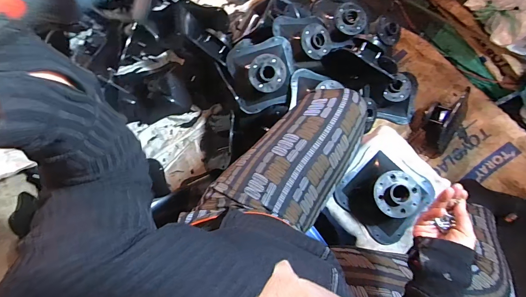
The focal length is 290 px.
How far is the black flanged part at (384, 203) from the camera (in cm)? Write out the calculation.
Endpoints: (351, 172), (412, 225)
Actual size ≈ 18.4 cm
Size in the image = sqrt((412 - 351)^2 + (225 - 172)^2) = 81 px
Depth = focal length * actual size / size in the image = 290 * 18.4 / 81 = 65.9 cm
